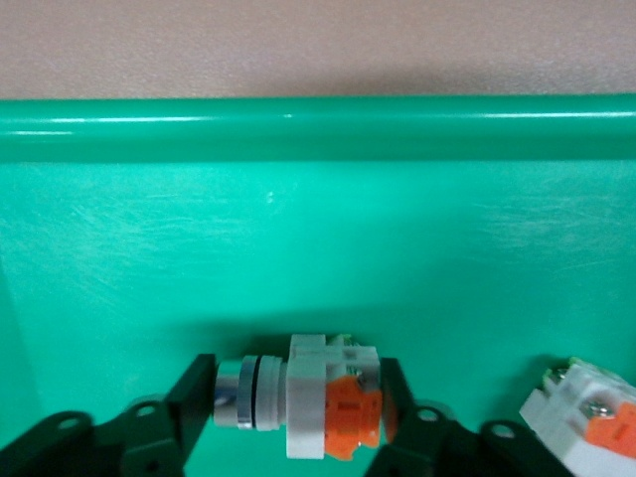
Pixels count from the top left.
Checking: how far is the surface at column 285, row 189 from the surface at column 466, row 23?
a. 4.5 centimeters
b. 15.4 centimeters
c. 8.3 centimeters
Answer: c.
Find the distance between the surface at column 241, row 83 and the camera.
a. 13.3 centimeters
b. 4.0 centimeters
c. 7.3 centimeters
Answer: a.
Range to the surface at column 366, row 183?
a. 4.6 centimeters
b. 25.2 centimeters
c. 14.3 centimeters
d. 8.1 centimeters
Answer: c.
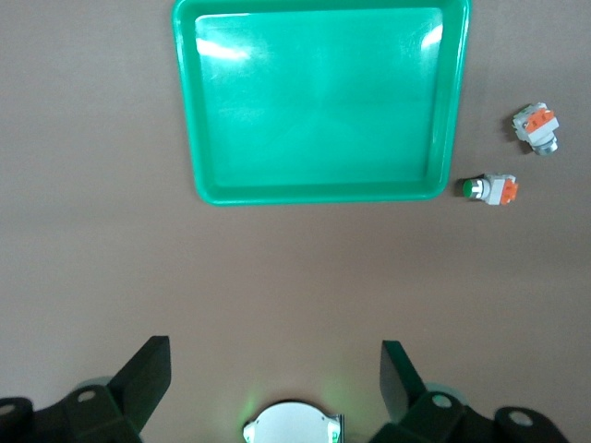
Checking: how far is the surface at column 89, row 130 from the surface at column 556, row 71?
a. 60.4 centimeters
b. 86.2 centimeters
Answer: a.
Find the distance between the surface at column 287, row 149 and the camera.
a. 75.6 centimeters
b. 48.1 centimeters
Answer: b.
Range to the surface at column 89, row 130?
a. 46.7 centimeters
b. 89.9 centimeters
Answer: a.
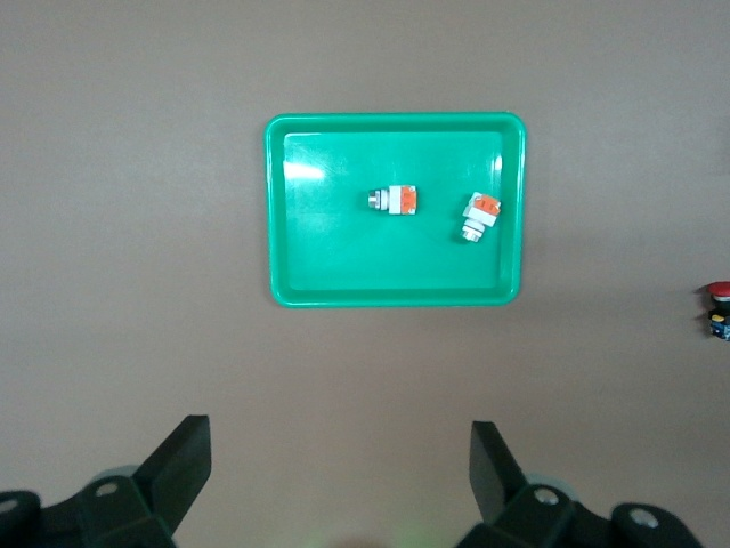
Checking: how far is the surface at column 516, row 375 from the surface at column 553, row 211?
a. 41.1 centimeters
b. 24.1 centimeters
Answer: b.
Find the distance between the surface at column 446, row 174 and the camera.
a. 59.7 centimeters
b. 31.0 centimeters
c. 114.8 centimeters
Answer: a.
Range to the surface at column 499, row 321?
a. 63.5 centimeters
b. 169.6 centimeters
c. 38.8 centimeters
d. 103.8 centimeters
Answer: a.
